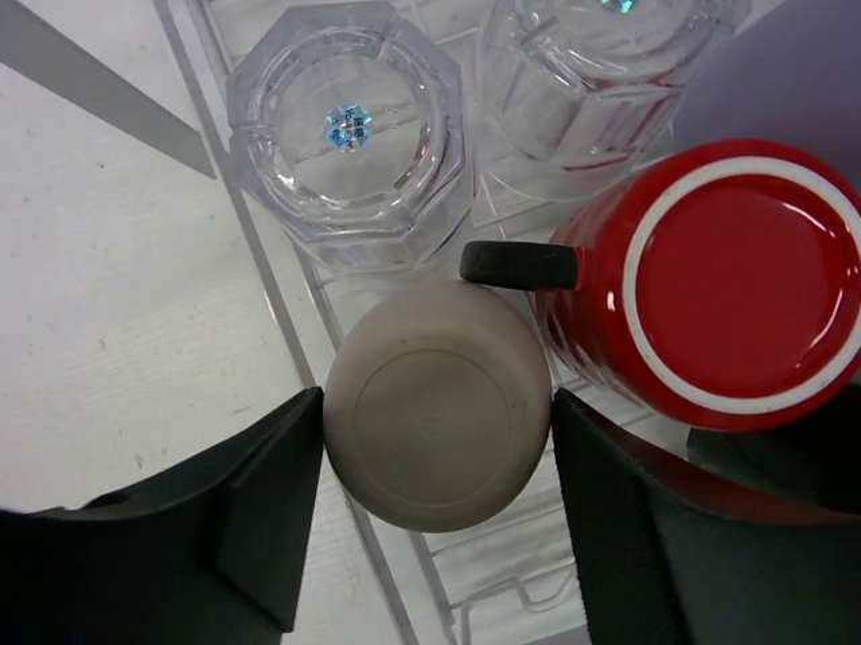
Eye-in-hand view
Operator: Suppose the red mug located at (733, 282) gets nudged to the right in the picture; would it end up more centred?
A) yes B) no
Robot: B) no
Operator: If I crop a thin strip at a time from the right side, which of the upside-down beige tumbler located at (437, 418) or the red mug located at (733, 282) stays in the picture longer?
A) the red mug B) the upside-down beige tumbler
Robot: B) the upside-down beige tumbler
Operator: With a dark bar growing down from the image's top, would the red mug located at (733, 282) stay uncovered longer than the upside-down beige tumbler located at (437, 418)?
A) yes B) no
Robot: B) no
